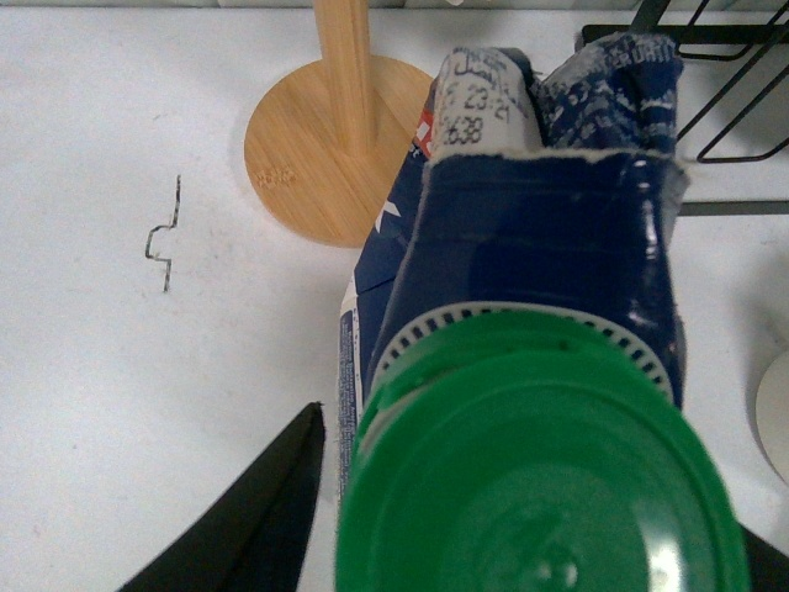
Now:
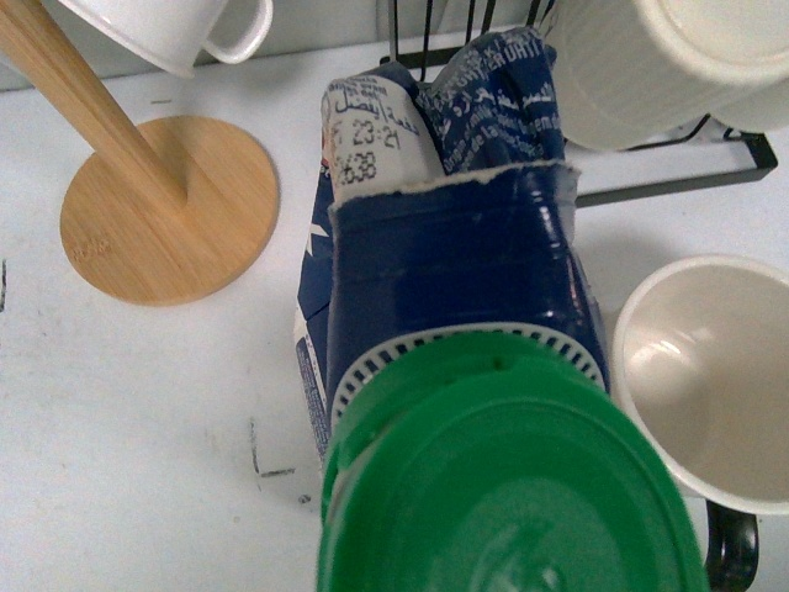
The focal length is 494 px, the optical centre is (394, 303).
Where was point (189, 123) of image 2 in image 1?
[381, 64]
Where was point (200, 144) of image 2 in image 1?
[392, 87]
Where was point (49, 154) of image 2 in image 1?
[228, 76]
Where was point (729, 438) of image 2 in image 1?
out of view
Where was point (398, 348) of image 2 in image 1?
moved
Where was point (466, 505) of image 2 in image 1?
on the gripper
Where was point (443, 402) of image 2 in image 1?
on the gripper
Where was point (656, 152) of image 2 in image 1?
out of view
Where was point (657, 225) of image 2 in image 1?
out of view
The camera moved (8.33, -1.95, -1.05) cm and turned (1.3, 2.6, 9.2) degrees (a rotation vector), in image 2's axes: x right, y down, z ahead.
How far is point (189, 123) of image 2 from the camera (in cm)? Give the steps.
In image 1: (381, 64)
Lens distortion: small
Without the rotation = (381, 64) rotated by (-1.3, -2.6, -9.2) degrees = (322, 84)
Shift in x = 322 - 189 = 133 px
Pixels from centre = 322 - 394 = -72 px
Depth = (focal length * move right - pixels from centre * move ahead) / shift = (494 * 8.33 - (-72) * (-1.05)) / 133 = (4115.02 - 75.6) / 133 = 4039.42 / 133 = 30.4 cm
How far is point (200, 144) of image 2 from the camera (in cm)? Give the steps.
In image 1: (392, 87)
Lens distortion: small
Without the rotation = (392, 87) rotated by (-1.3, -2.6, -9.2) degrees = (336, 104)
Shift in x = 336 - 200 = 136 px
Pixels from centre = 336 - 394 = -58 px
Depth = (focal length * move right - pixels from centre * move ahead) / shift = (494 * 8.33 - (-58) * (-1.05)) / 136 = (4115.02 - 60.9) / 136 = 4054.12 / 136 = 29.8 cm
